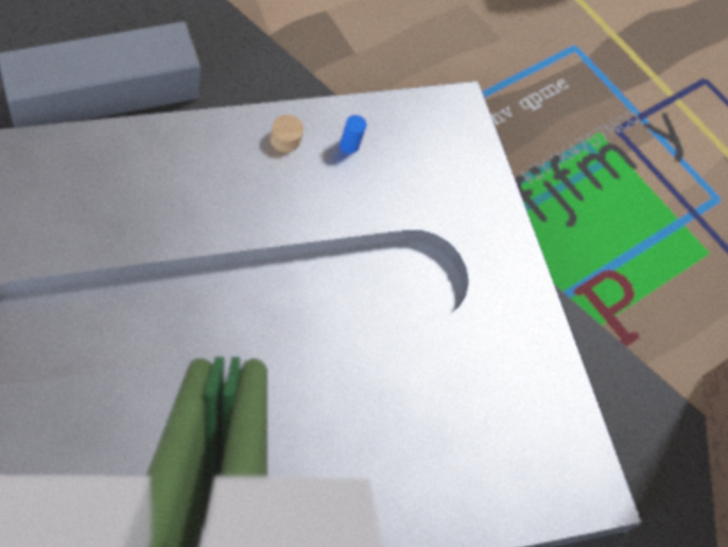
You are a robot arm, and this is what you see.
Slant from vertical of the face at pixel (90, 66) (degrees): 90
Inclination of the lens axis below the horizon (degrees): 62
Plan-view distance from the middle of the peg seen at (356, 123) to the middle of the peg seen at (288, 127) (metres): 0.02
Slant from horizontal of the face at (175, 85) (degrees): 90
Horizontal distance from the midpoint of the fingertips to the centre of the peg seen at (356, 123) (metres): 0.12
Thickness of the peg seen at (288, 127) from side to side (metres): 0.01
